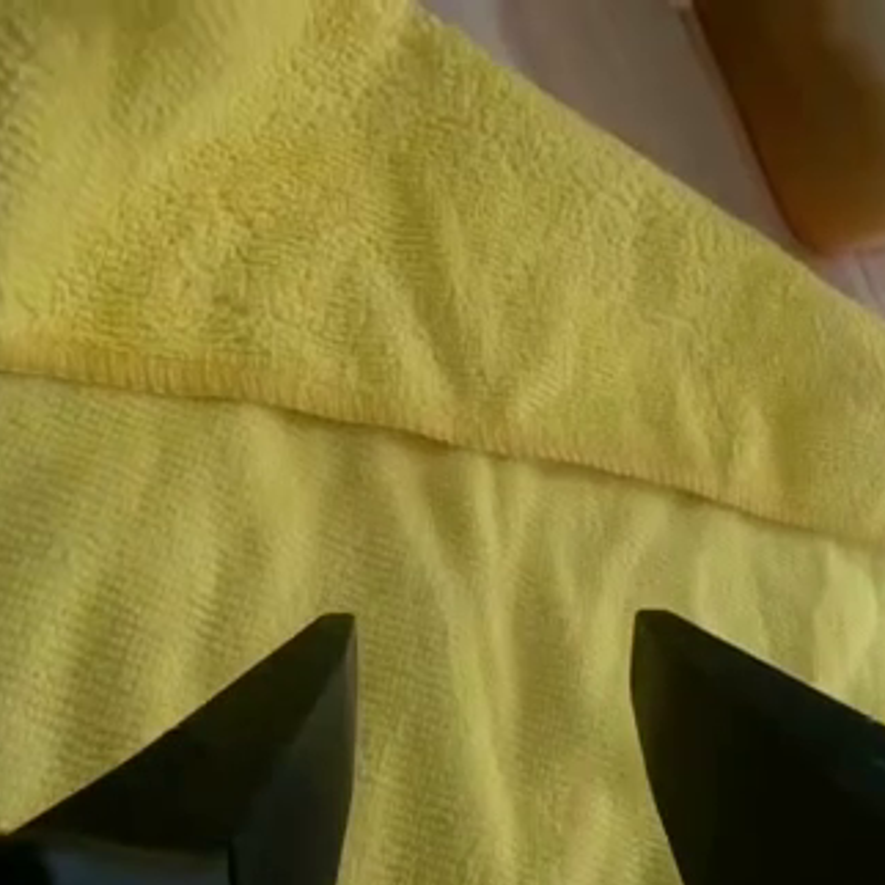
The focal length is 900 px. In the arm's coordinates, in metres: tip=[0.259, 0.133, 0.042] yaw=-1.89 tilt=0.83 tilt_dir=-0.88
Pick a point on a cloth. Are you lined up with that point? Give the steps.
Cloth: pixel (213, 358)
Going straight down, the gripper lands at: (313, 691)
Offset right in the picture: about -0.023 m
Offset up in the picture: about 0.057 m
Picture right, in the arm's axes = (cos(yaw), sin(yaw)) = (cos(-1.89), sin(-1.89)) = (-0.314, -0.949)
Picture up, in the arm's axes = (-sin(yaw), cos(yaw)) = (0.949, -0.314)
Move = offset right * picture right + offset up * picture up = -0.023 * (-0.314, -0.949) + 0.057 * (0.949, -0.314) = (0.061, 0.004) m
Target = tip + move = (0.259, 0.133) + (0.061, 0.004) = (0.320, 0.137) m
Length of the move = sqrt(0.061^2 + 0.004^2) = 0.061 m
Lined up (within 0.02 m)? 0.061 >= 0.02, so no
